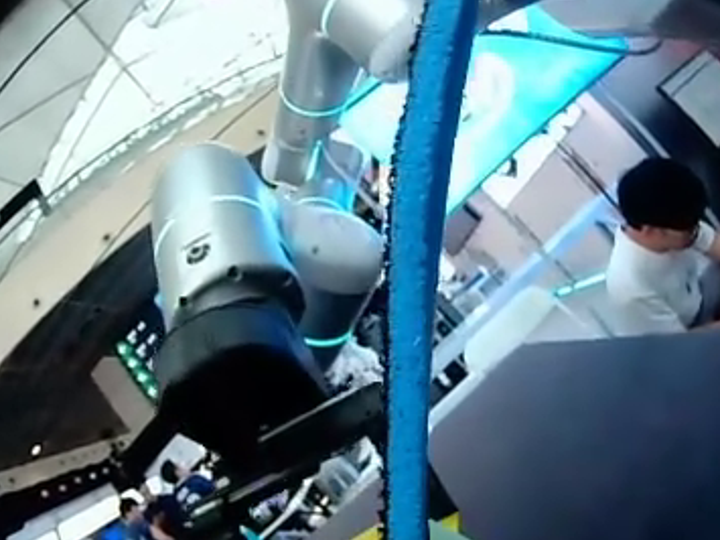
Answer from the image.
(1) I'd like the distance from the camera to the insole @ 416,311. (Unit: centimetres) A rough figure will do. Say it as you would aloud.
Solution: Six centimetres
(2) What distance separates point 662,49 from the camera? (Unit: centimetres) A rough figure will do. Say it as you would aloud.
Solution: One hundred thirty-six centimetres
(3) I want to know how far point 213,120 is from the insole @ 416,311. (Unit: centimetres) A rough figure will do. Say it as you would aloud.
Solution: Six hundred forty-four centimetres
(4) distance from camera to point 607,348? (Unit: centimetres) A rough figure will do. Say it as you would aloud.
Solution: Fifty-one centimetres
(5) What's the z-distance of point 226,120 from the camera? (Unit: centimetres) A rough figure will do. Say it as you would aloud.
Solution: Five hundred seventy-four centimetres
(6) Camera distance of point 213,120? (Unit: centimetres) A rough figure will do. Say it as you would aloud.
Solution: Five hundred seventy-two centimetres
